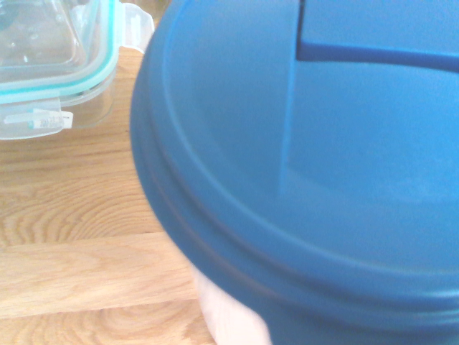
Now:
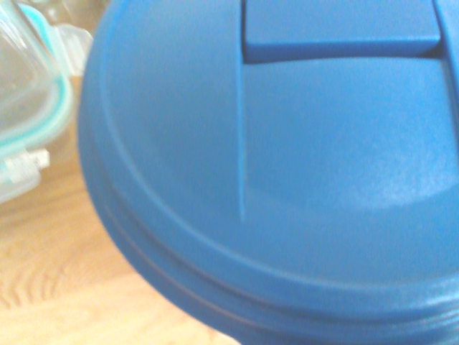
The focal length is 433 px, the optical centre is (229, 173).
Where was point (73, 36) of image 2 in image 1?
[136, 15]
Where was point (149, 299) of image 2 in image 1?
[156, 260]
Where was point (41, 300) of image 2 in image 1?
[55, 241]
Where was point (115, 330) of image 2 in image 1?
[118, 281]
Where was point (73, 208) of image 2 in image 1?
[102, 166]
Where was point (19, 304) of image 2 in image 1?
[33, 241]
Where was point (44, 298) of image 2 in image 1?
[58, 240]
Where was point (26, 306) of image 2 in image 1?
[40, 244]
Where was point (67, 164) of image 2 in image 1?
[104, 127]
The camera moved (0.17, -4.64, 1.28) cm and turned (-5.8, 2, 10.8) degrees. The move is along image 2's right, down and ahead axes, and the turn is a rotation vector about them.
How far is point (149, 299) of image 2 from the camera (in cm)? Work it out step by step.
Same point in image 1: (156, 260)
Lens distortion: small
Without the rotation = (156, 260) rotated by (5.8, -2, -10.8) degrees = (155, 229)
Disparity in y = 229 - 299 = -70 px
Pixels from centre = 229 - 173 = 56 px
Depth = (focal length * move down - pixels from centre * move ahead) / disparity = (433 * (-4.64) - 56 * 1.28) / (-70) = (-2009.12 - 71.68) / (-70) = -2080.8 / (-70) = 29.7 cm
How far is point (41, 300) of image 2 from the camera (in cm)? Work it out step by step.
Same point in image 1: (55, 241)
Lens distortion: small
Without the rotation = (55, 241) rotated by (5.8, -2, -10.8) degrees = (52, 230)
Disparity in y = 230 - 300 = -70 px
Pixels from centre = 230 - 173 = 57 px
Depth = (focal length * move down - pixels from centre * move ahead) / disparity = (433 * (-4.64) - 57 * 1.28) / (-70) = (-2009.12 - 72.96) / (-70) = -2082.08 / (-70) = 29.7 cm
